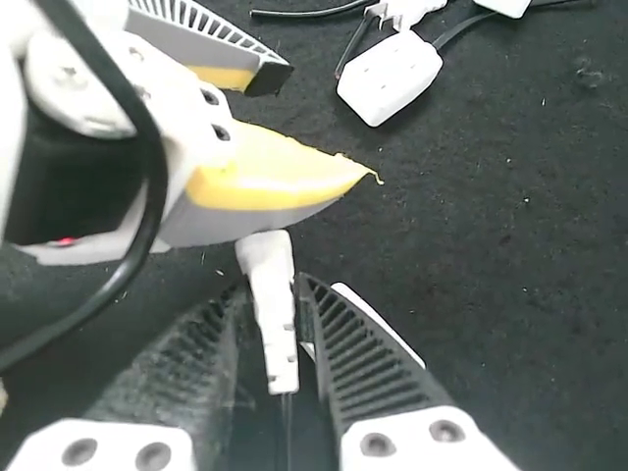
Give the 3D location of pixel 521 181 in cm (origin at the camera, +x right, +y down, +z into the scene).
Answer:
(10.6, -2.4, 22.3)

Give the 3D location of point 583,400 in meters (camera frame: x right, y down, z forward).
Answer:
(0.115, 0.072, 0.186)

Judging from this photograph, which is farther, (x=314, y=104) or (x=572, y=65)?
(x=572, y=65)

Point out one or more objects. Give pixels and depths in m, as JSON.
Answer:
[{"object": "slim white outlet socket", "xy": [275, 333], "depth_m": 0.120}]

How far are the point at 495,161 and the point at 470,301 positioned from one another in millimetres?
76

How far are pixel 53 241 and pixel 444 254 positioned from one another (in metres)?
0.16

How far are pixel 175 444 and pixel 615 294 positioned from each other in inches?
8.27

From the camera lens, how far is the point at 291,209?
0.373ft

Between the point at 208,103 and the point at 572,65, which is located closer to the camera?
the point at 208,103

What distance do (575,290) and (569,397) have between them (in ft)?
0.16

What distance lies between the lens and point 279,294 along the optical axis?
0.12 meters

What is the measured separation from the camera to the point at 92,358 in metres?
0.18

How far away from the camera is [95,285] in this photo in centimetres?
19.0

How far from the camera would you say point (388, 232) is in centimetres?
20.8

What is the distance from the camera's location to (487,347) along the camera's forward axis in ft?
0.63

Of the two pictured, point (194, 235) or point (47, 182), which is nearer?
point (47, 182)

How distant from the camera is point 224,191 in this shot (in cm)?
9.9

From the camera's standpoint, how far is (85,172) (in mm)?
87
